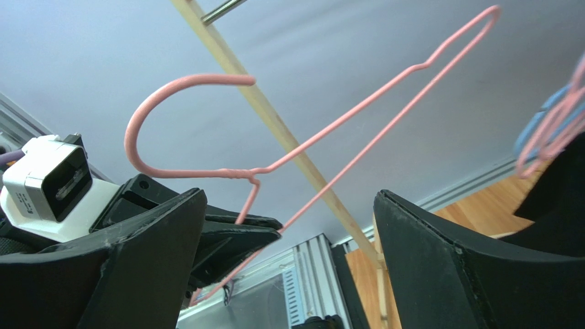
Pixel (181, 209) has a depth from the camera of 12.3 centimetres.
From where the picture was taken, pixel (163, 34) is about 47.9 centimetres away.
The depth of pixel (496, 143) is 66.6 centimetres.
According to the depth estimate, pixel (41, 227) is 19.1 centimetres from the camera.
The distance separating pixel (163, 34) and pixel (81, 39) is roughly 13.2 centimetres.
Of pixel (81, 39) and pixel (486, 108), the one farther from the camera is pixel (486, 108).
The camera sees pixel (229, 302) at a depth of 76.8 centimetres.
